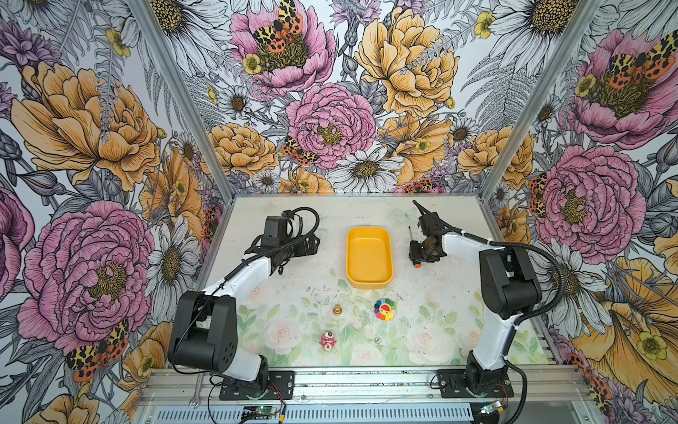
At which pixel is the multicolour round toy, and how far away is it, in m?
(385, 310), 0.883 m
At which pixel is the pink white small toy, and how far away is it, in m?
(327, 341), 0.788 m
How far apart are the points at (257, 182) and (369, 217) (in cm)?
53.6
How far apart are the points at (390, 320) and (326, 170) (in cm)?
66.5
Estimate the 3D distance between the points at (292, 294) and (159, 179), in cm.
55.1
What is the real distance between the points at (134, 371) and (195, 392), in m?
0.168
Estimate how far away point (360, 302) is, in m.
0.914
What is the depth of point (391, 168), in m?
1.170
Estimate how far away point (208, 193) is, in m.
1.103
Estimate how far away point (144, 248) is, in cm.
75.0
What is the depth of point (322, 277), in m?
0.973
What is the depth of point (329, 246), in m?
1.076
